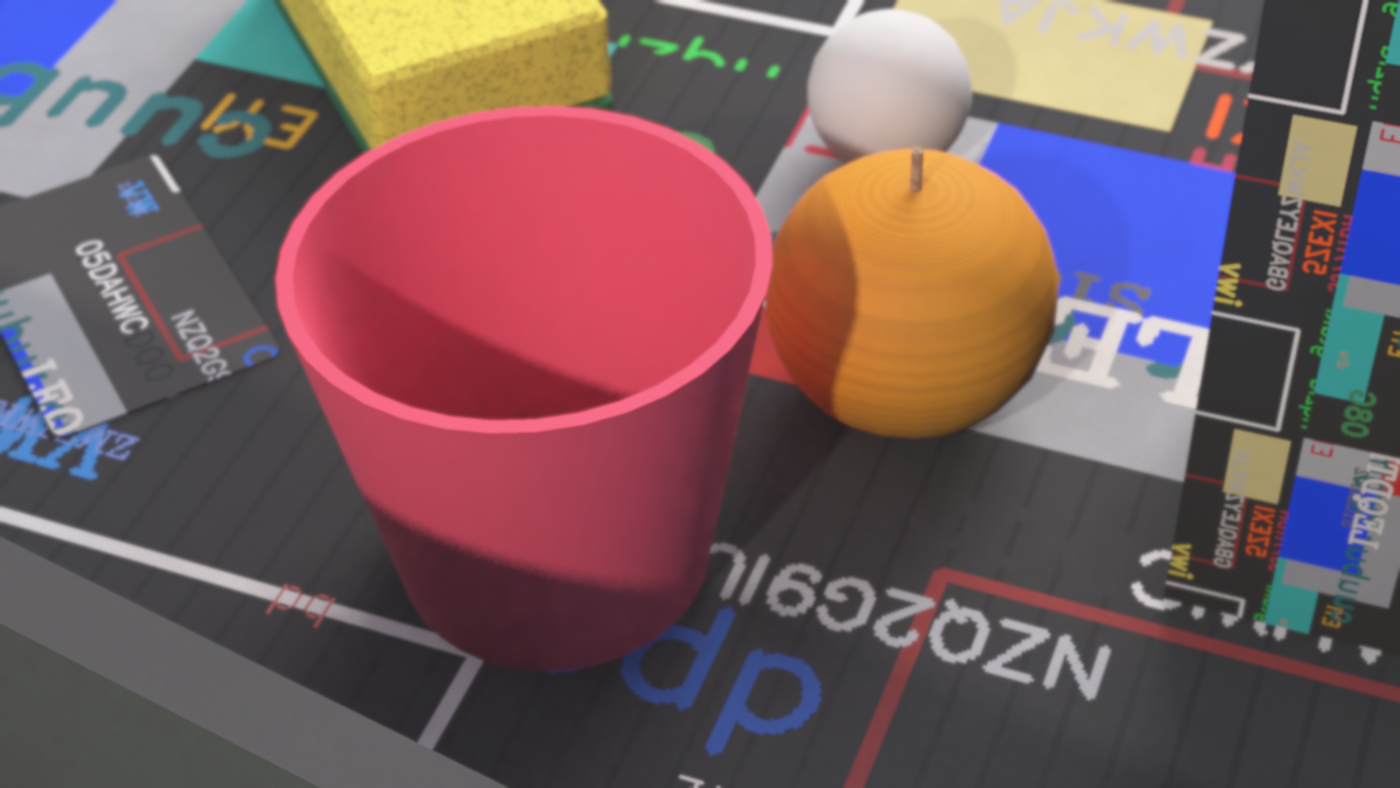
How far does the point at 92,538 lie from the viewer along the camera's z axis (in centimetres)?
49.5

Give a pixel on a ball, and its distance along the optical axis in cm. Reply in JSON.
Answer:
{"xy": [889, 86], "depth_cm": 54.6}

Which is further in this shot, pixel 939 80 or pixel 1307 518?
pixel 939 80

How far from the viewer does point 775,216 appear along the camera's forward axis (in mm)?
565

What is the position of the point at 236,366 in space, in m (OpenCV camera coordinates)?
(-0.106, -0.006, 0.531)

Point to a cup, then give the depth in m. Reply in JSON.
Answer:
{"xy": [532, 325], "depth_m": 0.490}

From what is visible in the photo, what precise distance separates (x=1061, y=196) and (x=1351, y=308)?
165 mm

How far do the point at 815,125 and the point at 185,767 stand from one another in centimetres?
28.9

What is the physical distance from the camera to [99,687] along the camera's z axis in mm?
317

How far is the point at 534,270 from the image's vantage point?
483 mm

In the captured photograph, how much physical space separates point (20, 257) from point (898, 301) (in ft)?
0.733

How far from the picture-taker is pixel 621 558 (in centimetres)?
43.9

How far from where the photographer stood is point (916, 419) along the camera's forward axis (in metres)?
0.484

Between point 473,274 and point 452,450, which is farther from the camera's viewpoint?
point 473,274

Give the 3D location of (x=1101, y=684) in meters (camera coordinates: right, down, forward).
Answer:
(0.079, 0.057, 0.459)

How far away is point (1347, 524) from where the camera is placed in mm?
442

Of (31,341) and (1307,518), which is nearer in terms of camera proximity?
(1307,518)

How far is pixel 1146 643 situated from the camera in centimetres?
46.7

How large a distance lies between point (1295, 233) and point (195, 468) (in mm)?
243
